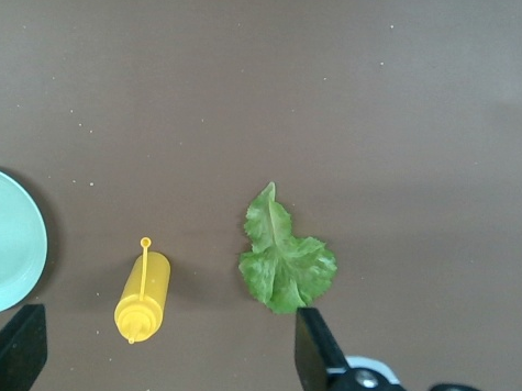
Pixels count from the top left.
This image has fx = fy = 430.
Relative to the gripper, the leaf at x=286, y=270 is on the right.
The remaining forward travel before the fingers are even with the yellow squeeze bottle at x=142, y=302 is 23.8 cm.
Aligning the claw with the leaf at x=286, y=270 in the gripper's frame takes 12.2 cm to the right and 12.4 cm down.
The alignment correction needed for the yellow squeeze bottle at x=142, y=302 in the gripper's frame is 4.6 cm to the left and 10.5 cm down.
